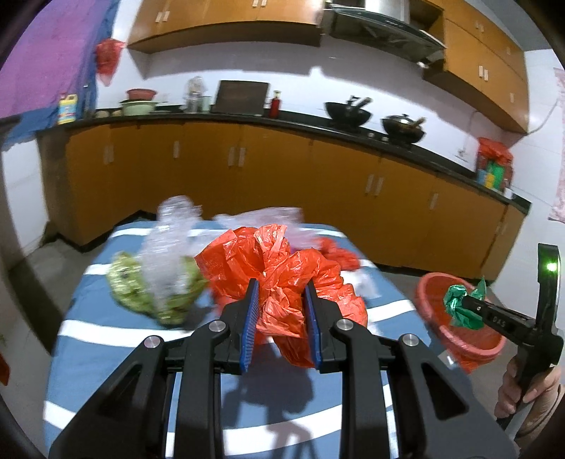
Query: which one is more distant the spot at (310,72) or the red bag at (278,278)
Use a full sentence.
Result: Between the spot at (310,72) and the red bag at (278,278), the greater distance from the camera belongs to the spot at (310,72).
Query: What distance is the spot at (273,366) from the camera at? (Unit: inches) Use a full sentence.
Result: Measured from the camera, the spot at (273,366) is 8.2 inches away.
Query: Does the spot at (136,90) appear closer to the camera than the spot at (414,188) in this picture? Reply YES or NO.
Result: NO
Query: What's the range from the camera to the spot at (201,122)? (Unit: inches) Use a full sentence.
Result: The distance from the camera to the spot at (201,122) is 42.1 inches.
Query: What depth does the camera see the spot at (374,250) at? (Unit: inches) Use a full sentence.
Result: From the lens, the spot at (374,250) is about 49.6 inches away.
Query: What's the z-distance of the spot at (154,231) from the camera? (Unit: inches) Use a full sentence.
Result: The image puts the spot at (154,231) at a depth of 9.4 inches.
